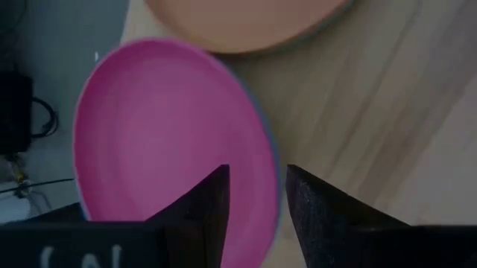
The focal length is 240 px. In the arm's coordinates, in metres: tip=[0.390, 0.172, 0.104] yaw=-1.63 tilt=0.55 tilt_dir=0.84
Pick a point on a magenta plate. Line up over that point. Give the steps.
Magenta plate: pixel (171, 141)
Where the gripper would land: (305, 157)
Gap right in the picture: about -0.098 m
Gap up in the picture: about 0.013 m
Picture right, in the arm's axes = (cos(yaw), sin(yaw)) = (cos(-1.63), sin(-1.63)) = (-0.059, -0.998)
Picture up, in the arm's axes = (-sin(yaw), cos(yaw)) = (0.998, -0.059)
Move = gap right * picture right + gap up * picture up = -0.098 * (-0.059, -0.998) + 0.013 * (0.998, -0.059) = (0.019, 0.097) m
Goal = tip + move = (0.390, 0.172) + (0.019, 0.097) = (0.409, 0.269) m
Distance to move = sqrt(0.019^2 + 0.097^2) = 0.099 m
Already lined up (within 0.02 m)? 0.099 >= 0.02, so no
